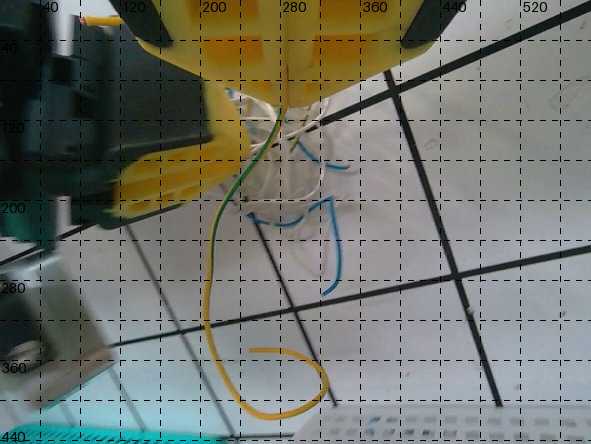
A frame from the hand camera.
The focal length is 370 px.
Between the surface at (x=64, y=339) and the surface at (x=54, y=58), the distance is 9 centimetres.
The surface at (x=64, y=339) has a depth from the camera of 10 centimetres.
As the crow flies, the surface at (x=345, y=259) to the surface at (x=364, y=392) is 9 centimetres.
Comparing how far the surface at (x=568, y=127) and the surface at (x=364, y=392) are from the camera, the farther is the surface at (x=364, y=392).
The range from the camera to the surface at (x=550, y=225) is 17 centimetres.
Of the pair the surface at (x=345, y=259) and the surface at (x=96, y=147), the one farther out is the surface at (x=345, y=259).
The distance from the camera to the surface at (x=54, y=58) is 12 centimetres.
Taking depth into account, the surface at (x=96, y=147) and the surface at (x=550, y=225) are 19 centimetres apart.
